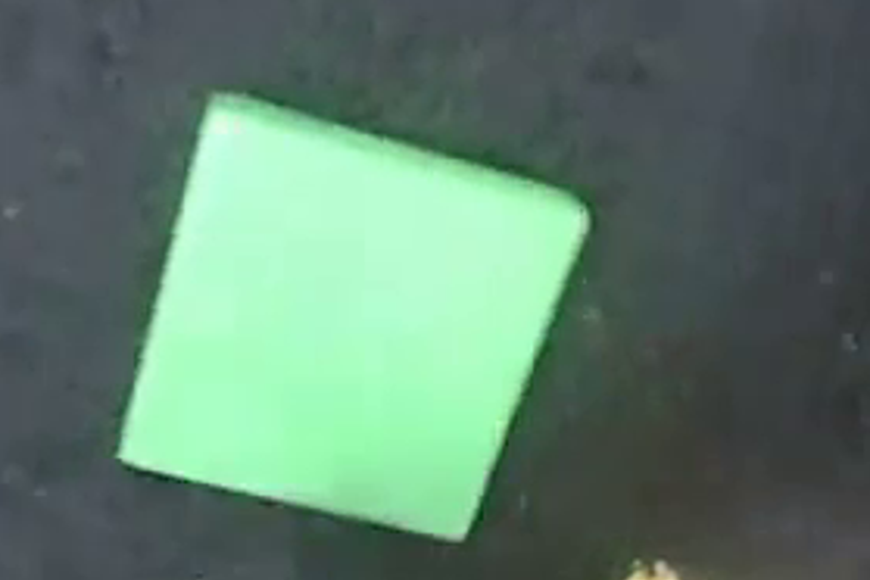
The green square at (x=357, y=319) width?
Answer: 3.5 cm
